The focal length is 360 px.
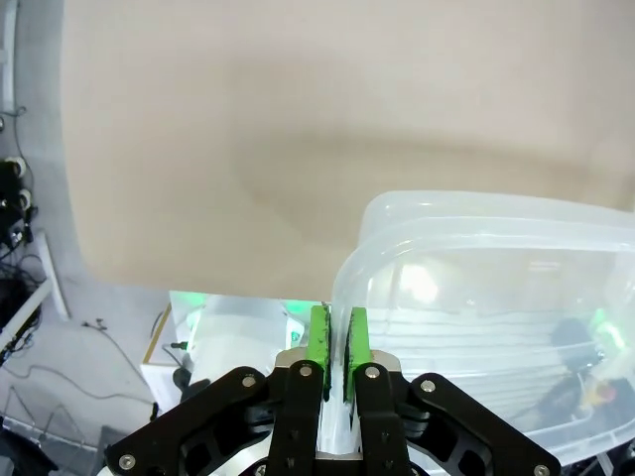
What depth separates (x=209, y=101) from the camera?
0.926 ft

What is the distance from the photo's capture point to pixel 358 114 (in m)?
0.291

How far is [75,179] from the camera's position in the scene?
0.308 meters

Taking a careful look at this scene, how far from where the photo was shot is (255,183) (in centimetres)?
31.8

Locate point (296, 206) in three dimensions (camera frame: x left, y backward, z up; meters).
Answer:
(0.020, -0.329, 0.034)

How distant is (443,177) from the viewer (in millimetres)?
318

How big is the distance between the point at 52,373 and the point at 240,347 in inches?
85.33

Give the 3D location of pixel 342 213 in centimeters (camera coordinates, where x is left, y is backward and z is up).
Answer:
(-2.3, -33.4, 2.8)

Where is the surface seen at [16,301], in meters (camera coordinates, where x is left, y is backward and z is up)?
(1.481, -1.306, -0.288)

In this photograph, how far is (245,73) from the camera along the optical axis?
273mm

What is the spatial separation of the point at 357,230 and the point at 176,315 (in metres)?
0.360

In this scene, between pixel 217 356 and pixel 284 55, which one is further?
pixel 217 356

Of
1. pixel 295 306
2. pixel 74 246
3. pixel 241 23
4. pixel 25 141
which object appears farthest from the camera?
pixel 74 246

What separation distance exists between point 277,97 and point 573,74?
29.5cm

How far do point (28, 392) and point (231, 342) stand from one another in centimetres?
267.3

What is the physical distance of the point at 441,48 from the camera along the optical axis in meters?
0.264

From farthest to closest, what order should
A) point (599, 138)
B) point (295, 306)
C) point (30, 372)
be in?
point (30, 372) > point (295, 306) > point (599, 138)

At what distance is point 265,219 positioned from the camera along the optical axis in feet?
1.099

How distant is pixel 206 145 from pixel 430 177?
204mm

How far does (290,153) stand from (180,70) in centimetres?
12.2

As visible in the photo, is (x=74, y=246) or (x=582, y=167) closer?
(x=582, y=167)

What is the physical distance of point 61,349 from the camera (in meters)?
1.633

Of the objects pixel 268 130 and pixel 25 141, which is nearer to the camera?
pixel 268 130
